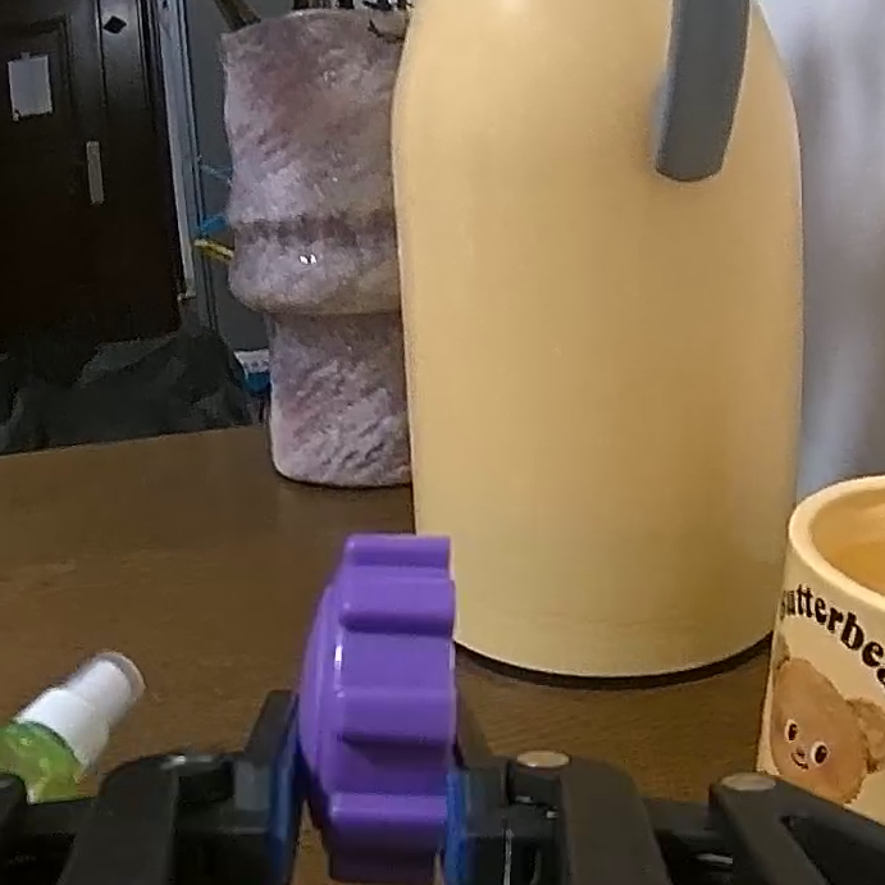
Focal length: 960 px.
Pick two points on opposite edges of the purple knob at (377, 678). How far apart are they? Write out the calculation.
True size ≈ 4.6 cm
Opposite edges: (377, 535), (377, 883)
Size in pixels = 883 - 535 = 348 px
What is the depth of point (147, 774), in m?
0.093
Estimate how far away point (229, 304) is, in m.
2.981
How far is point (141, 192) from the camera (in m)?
4.445
